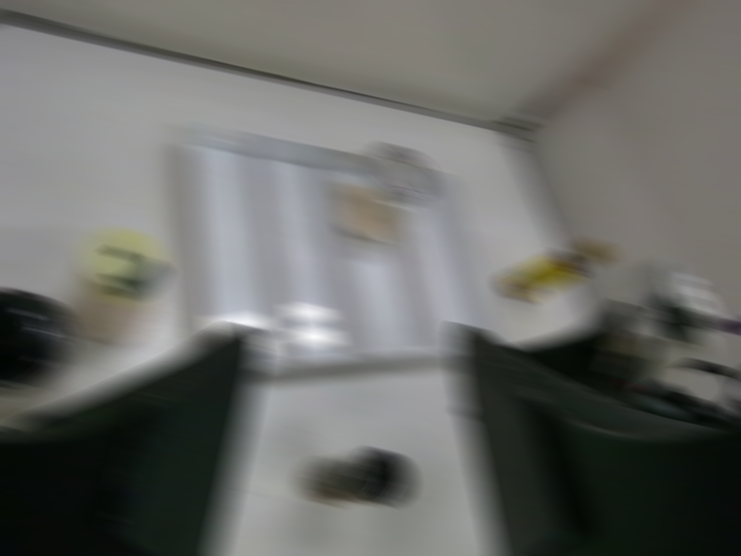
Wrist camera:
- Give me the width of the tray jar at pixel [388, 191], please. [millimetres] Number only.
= 115
